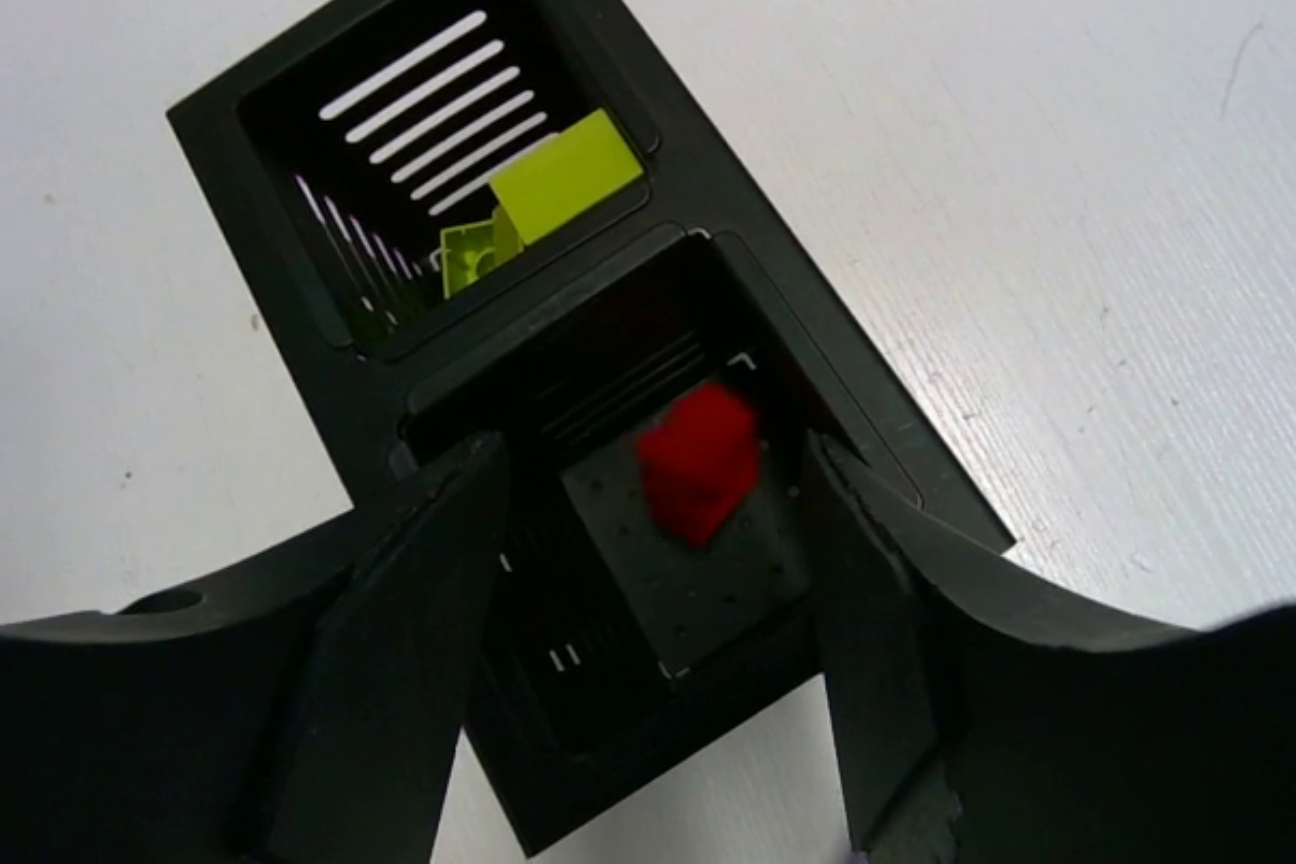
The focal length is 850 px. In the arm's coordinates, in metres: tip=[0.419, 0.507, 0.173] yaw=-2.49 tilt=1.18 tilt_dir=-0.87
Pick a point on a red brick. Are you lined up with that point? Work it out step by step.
Red brick: pixel (699, 456)
Where the gripper would land if lowered vertically: (715, 524)
Offset right in the image ≈ -0.003 m
Offset up in the image ≈ 0.019 m
Image right, in the arm's axes = (cos(yaw), sin(yaw)) = (cos(-2.49), sin(-2.49)) = (-0.795, -0.606)
Image up, in the arm's axes = (-sin(yaw), cos(yaw)) = (0.606, -0.795)
Move = offset right · image right + offset up · image up = -0.003 · (-0.795, -0.606) + 0.019 · (0.606, -0.795) = (0.014, -0.013) m
Target = tip + move = (0.419, 0.507) + (0.014, -0.013) = (0.433, 0.494) m
Distance to move = √(0.014² + (-0.013)²) = 0.019 m
Lined up (within 0.02 m)? 0.019 < 0.02, so yes
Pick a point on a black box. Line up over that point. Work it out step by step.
Black box: pixel (602, 37)
Where the gripper would land if lowered vertically: (715, 524)
Offset right in the image ≈ -0.015 m
Offset up in the image ≈ 0.098 m
Image right, in the arm's axes = (cos(yaw), sin(yaw)) = (cos(-2.49), sin(-2.49)) = (-0.795, -0.606)
Image up, in the arm's axes = (-sin(yaw), cos(yaw)) = (0.606, -0.795)
Move = offset right · image right + offset up · image up = -0.015 · (-0.795, -0.606) + 0.098 · (0.606, -0.795) = (0.071, -0.069) m
Target = tip + move = (0.419, 0.507) + (0.071, -0.069) = (0.490, 0.438) m
Distance to move = √(0.071² + (-0.069)²) = 0.099 m
Lined up before moving (within 0.02 m)? 0.099 ≥ 0.02, so no
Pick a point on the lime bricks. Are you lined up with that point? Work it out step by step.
Lime bricks: pixel (549, 188)
Where the gripper would land if lowered vertically: (715, 524)
Offset right in the image ≈ -0.027 m
Offset up in the image ≈ 0.065 m
Image right, in the arm's axes = (cos(yaw), sin(yaw)) = (cos(-2.49), sin(-2.49)) = (-0.795, -0.606)
Image up, in the arm's axes = (-sin(yaw), cos(yaw)) = (0.606, -0.795)
Move = offset right · image right + offset up · image up = -0.027 · (-0.795, -0.606) + 0.065 · (0.606, -0.795) = (0.061, -0.035) m
Target = tip + move = (0.419, 0.507) + (0.061, -0.035) = (0.480, 0.472) m
Distance to move = √(0.061² + (-0.035)²) = 0.070 m
Lined up (within 0.02 m)? 0.070 ≥ 0.02, so no
